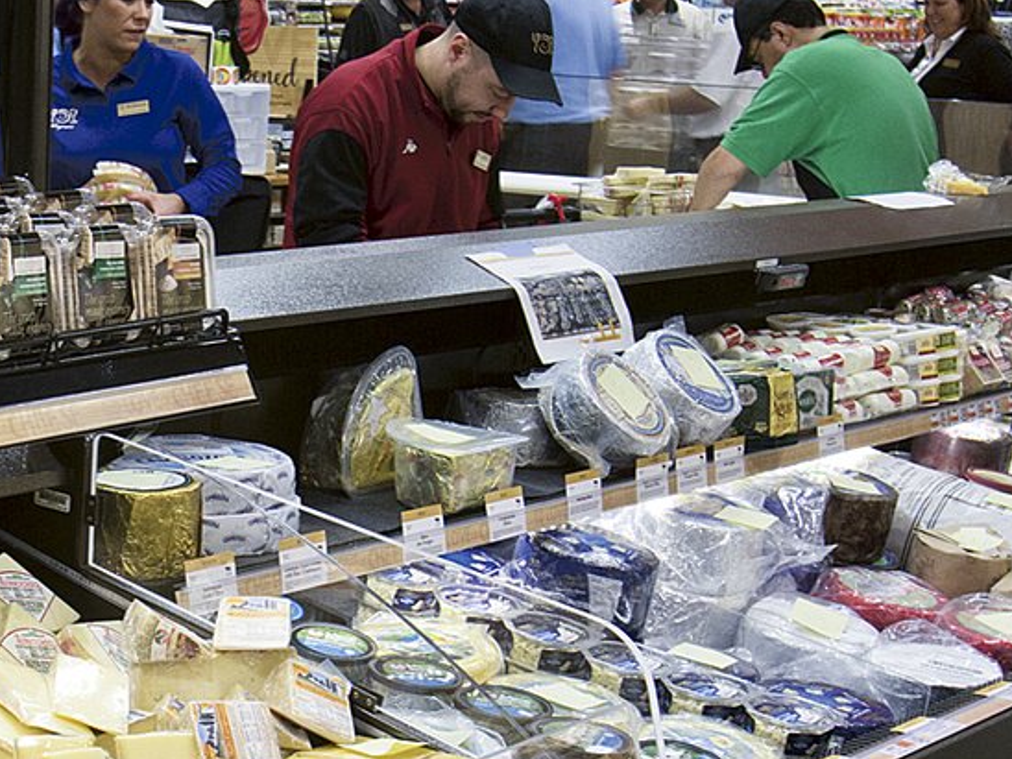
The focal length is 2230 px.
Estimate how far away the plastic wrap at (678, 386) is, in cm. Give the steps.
Edge pixels: (652, 332), (719, 441)
True size ≈ 20.5 cm
Size in pixels = √((719 - 652)² + (441 - 332)²) = 128 px
Distance = focal length × true size / size in pixels = 2230 × 20.5 / 128 = 357.1 cm
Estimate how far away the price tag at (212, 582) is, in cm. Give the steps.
Edge pixels: (209, 555), (208, 618)
True size ≈ 7.5 cm
Size in pixels = √((209 - 208)² + (618 - 555)²) = 63 px
Distance = focal length × true size / size in pixels = 2230 × 7.5 / 63 = 265.5 cm
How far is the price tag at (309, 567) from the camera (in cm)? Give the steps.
Edge pixels: (280, 588), (341, 570)
True size ≈ 7.8 cm
Size in pixels = √((341 - 280)² + (588 - 570)²) = 64 px
Distance = focal length × true size / size in pixels = 2230 × 7.8 / 64 = 271.8 cm
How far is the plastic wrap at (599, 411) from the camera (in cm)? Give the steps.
Edge pixels: (541, 411), (670, 412)
True size ≈ 19.8 cm
Size in pixels = √((670 - 541)² + (412 - 411)²) = 129 px
Distance = focal length × true size / size in pixels = 2230 × 19.8 / 129 = 342.3 cm
